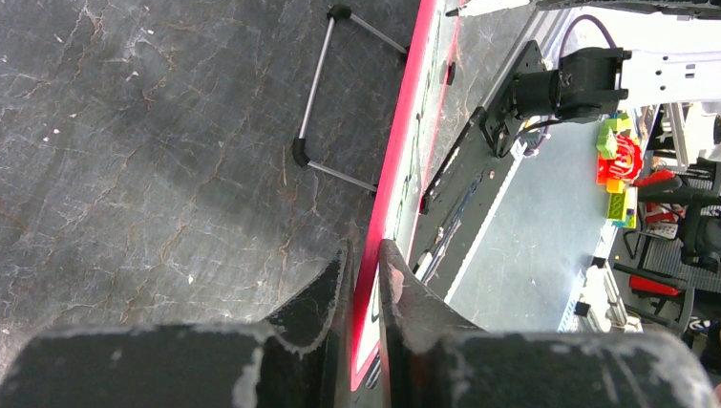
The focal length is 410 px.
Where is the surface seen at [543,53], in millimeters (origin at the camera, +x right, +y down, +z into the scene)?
(303, -249, 666)

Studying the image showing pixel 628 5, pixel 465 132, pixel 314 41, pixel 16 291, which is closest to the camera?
pixel 628 5

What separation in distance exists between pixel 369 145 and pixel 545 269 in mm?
468

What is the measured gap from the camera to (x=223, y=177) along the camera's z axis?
0.328 metres

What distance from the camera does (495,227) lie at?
0.598 meters

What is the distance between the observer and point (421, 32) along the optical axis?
155mm

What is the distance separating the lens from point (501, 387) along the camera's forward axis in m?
0.032

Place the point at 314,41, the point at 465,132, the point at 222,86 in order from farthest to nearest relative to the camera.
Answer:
the point at 465,132 → the point at 314,41 → the point at 222,86

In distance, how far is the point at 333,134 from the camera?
39.5 centimetres

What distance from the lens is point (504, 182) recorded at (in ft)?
1.989

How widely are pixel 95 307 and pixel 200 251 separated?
0.075m

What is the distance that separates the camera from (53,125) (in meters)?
0.255

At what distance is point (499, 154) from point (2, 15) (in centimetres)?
52.8

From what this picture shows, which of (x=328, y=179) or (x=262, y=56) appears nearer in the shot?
(x=262, y=56)

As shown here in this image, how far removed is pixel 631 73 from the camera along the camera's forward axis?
46.8cm

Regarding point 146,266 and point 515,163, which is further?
point 515,163

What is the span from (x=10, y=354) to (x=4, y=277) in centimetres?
4.6

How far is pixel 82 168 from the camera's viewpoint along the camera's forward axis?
10.51 inches

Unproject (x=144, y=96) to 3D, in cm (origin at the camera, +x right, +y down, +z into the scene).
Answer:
(-14.9, -7.4, 28.6)

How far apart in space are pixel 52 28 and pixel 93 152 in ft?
0.251

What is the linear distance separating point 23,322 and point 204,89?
0.190 meters

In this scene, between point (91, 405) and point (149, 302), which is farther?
point (149, 302)

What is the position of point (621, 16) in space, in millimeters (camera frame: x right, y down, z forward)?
(478, -343, 731)
